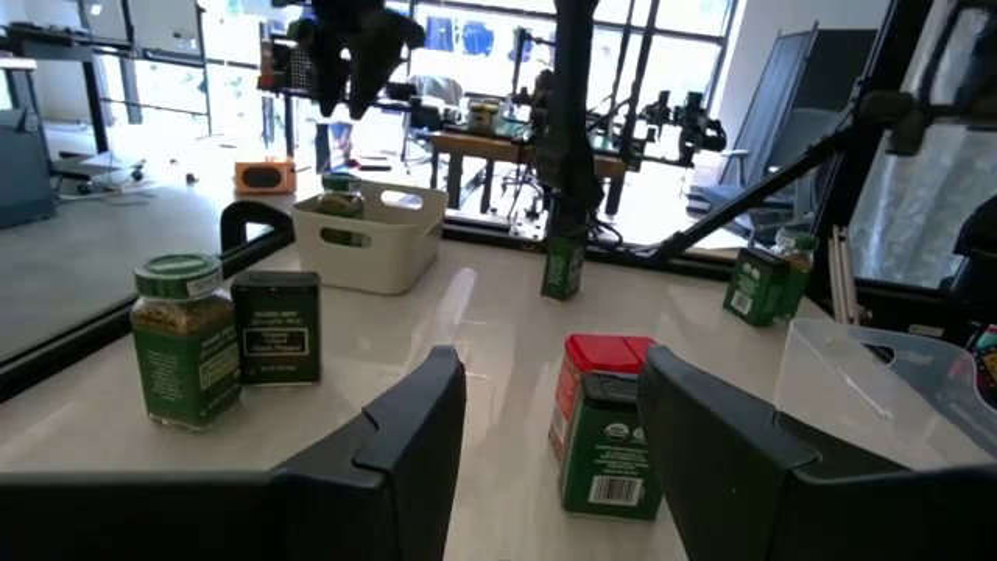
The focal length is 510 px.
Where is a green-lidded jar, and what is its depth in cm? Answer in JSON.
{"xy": [181, 310], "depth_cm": 33.2}
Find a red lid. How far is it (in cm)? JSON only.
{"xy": [611, 352], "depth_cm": 32.4}
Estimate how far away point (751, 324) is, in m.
0.695
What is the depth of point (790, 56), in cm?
333.6
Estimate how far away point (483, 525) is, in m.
0.322
